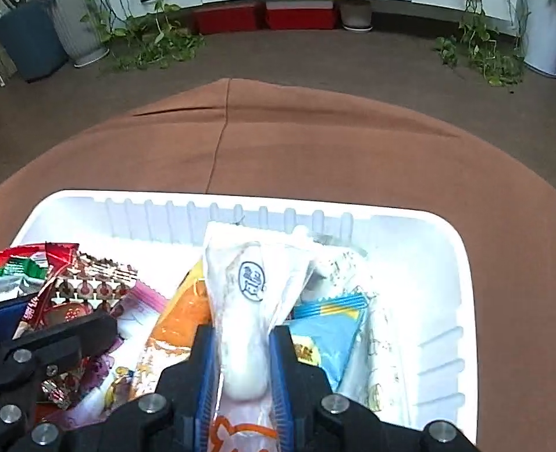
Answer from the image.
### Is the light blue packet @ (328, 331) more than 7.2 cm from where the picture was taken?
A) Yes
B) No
A

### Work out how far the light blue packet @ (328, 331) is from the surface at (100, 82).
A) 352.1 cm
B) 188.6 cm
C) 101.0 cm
B

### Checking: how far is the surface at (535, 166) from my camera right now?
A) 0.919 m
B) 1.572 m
A

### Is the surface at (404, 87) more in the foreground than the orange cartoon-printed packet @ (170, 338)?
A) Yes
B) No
B

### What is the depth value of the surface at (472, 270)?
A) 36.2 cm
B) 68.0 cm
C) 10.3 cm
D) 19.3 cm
D

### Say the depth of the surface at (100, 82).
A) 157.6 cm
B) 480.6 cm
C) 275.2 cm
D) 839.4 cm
A

